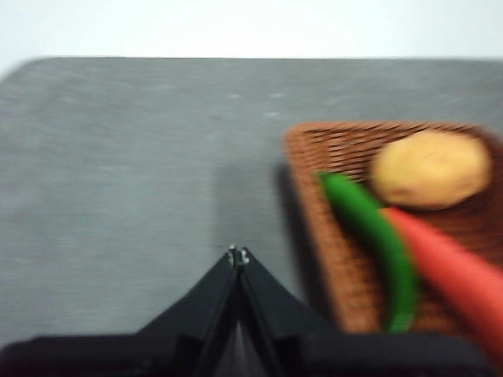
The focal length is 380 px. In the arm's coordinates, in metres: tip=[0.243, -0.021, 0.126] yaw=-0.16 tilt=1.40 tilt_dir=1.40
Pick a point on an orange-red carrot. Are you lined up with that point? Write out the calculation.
Orange-red carrot: at (453, 267)
Spot straight below the gripper: below the picture
Error right in the picture ≈ 0.139 m
Error up in the picture ≈ 0.091 m
Picture right, in the arm's axes = (cos(yaw), sin(yaw)) = (cos(-0.16), sin(-0.16)) = (0.987, -0.159)
Picture up, in the arm's axes = (-sin(yaw), cos(yaw)) = (0.159, 0.987)
Move = error right * picture right + error up * picture up = 0.139 * (0.987, -0.159) + 0.091 * (0.159, 0.987) = (0.152, 0.068) m
Target = tip + move = (0.243, -0.021) + (0.152, 0.068) = (0.395, 0.047) m
Distance to move = sqrt(0.152^2 + 0.068^2) = 0.167 m
Lined up (within 0.02 m)? 0.167 >= 0.02, so no
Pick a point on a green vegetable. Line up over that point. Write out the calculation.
Green vegetable: at (375, 241)
Spot straight below the gripper: below the picture
Error right in the picture ≈ 0.099 m
Error up in the picture ≈ 0.117 m
Picture right, in the arm's axes = (cos(yaw), sin(yaw)) = (cos(-0.16), sin(-0.16)) = (0.987, -0.159)
Picture up, in the arm's axes = (-sin(yaw), cos(yaw)) = (0.159, 0.987)
Move = error right * picture right + error up * picture up = 0.099 * (0.987, -0.159) + 0.117 * (0.159, 0.987) = (0.116, 0.100) m
Target = tip + move = (0.243, -0.021) + (0.116, 0.100) = (0.359, 0.079) m
Distance to move = sqrt(0.116^2 + 0.100^2) = 0.153 m
Lined up before moving (within 0.02 m)? 0.153 >= 0.02, so no
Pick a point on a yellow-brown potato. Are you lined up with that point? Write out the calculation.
Yellow-brown potato: at (431, 169)
Spot straight below the gripper: below the picture
Error right in the picture ≈ 0.150 m
Error up in the picture ≈ 0.168 m
Picture right, in the arm's axes = (cos(yaw), sin(yaw)) = (cos(-0.16), sin(-0.16)) = (0.987, -0.159)
Picture up, in the arm's axes = (-sin(yaw), cos(yaw)) = (0.159, 0.987)
Move = error right * picture right + error up * picture up = 0.150 * (0.987, -0.159) + 0.168 * (0.159, 0.987) = (0.175, 0.142) m
Target = tip + move = (0.243, -0.021) + (0.175, 0.142) = (0.418, 0.121) m
Distance to move = sqrt(0.175^2 + 0.142^2) = 0.225 m
Lined up (within 0.02 m)? 0.225 >= 0.02, so no
